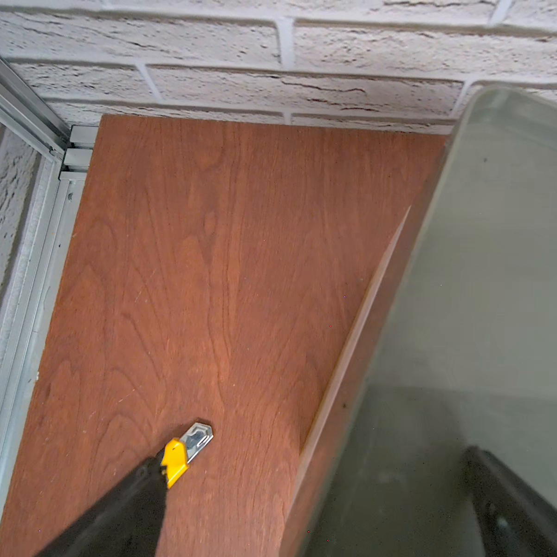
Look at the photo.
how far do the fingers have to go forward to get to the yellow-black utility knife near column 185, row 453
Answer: 0.128 m
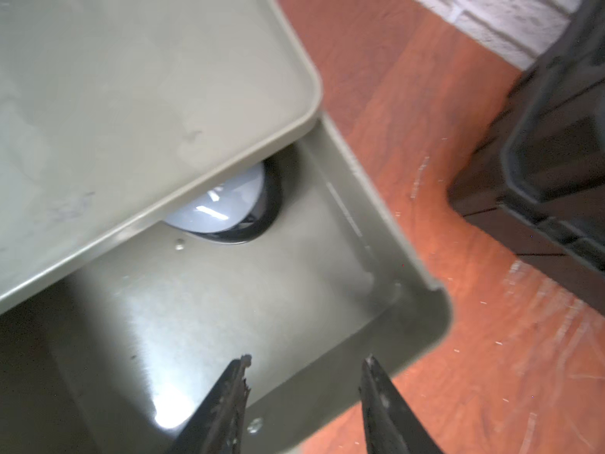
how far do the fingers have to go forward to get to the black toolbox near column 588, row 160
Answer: 0.084 m
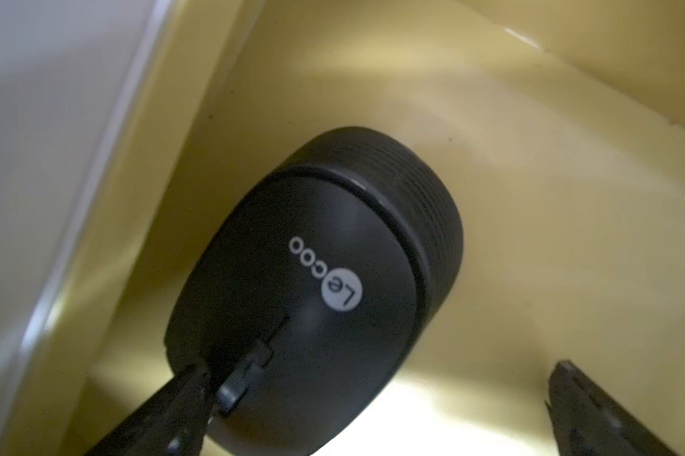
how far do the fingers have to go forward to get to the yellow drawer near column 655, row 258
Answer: 0.019 m
